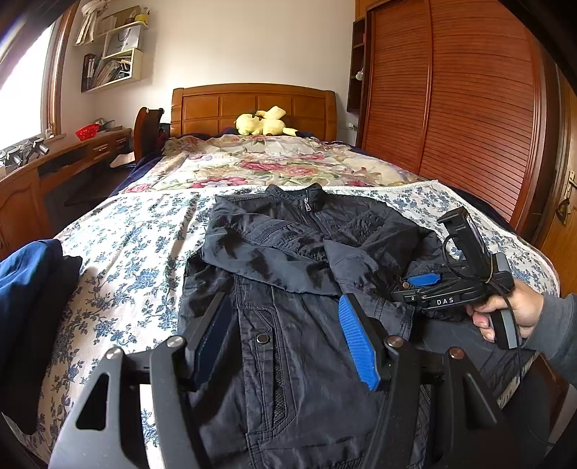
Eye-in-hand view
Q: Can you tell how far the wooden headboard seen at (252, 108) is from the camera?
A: 1647 millimetres
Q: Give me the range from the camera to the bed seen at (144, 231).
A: 438 millimetres
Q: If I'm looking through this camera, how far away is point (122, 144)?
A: 1358 millimetres
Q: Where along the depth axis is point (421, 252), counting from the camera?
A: 409 millimetres
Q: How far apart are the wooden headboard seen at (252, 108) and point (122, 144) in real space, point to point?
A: 1154 millimetres
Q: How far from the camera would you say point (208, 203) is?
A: 596 millimetres
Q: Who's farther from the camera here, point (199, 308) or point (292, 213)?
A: point (292, 213)
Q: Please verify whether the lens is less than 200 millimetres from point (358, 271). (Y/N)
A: N
